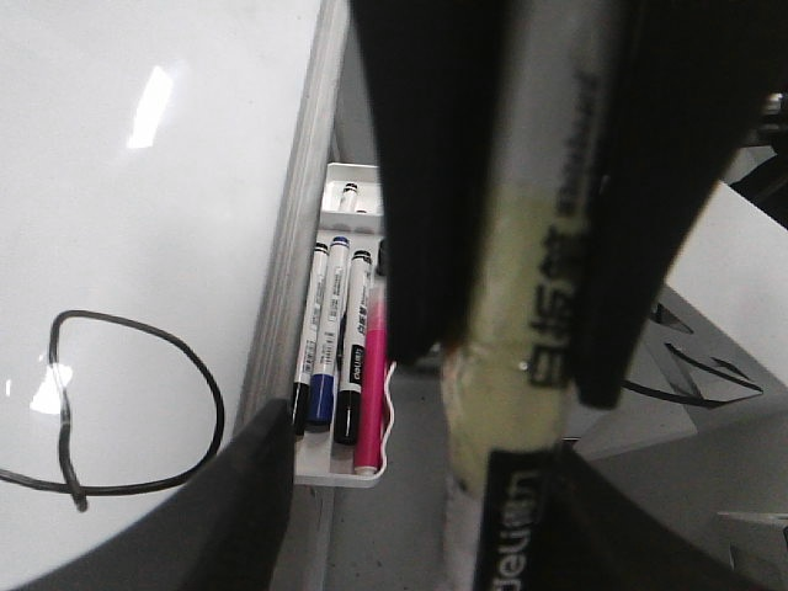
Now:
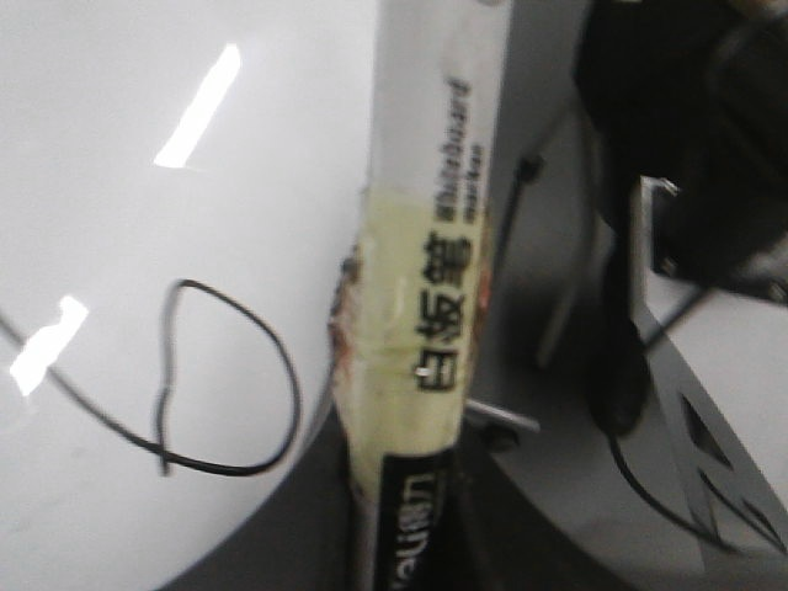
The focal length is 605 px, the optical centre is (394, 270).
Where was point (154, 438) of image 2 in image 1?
[63, 478]
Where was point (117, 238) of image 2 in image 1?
out of view
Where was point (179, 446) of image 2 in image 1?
[91, 477]
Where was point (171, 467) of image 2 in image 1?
[89, 500]
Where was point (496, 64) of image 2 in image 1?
moved
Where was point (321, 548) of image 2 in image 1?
on the gripper
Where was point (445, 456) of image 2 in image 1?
on the gripper
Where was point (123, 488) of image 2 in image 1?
[43, 529]
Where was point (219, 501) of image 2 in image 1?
hidden
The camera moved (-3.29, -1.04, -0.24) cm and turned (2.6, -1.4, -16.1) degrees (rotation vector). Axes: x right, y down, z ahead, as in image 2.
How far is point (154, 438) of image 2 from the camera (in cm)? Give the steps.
In image 1: (63, 478)
Lens distortion: small
Corrected for the turn = (63, 478) rotated by (-2.6, 1.4, 16.1) degrees = (29, 407)
Parallax in x = 29 - 154 = -125 px
Pixels from centre = 29 - 394 = -365 px
Depth = (focal length * move right - pixels from centre * move ahead) / parallax = (605 * (-3.29) - (-365) * (-0.24)) / (-125) = (-1990.45 - 87.6) / (-125) = -2078.05 / (-125) = 16.6 cm
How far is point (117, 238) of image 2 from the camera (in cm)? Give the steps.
In image 1: out of view, so can't triangulate
Estimated depth ≈ 17.8 cm
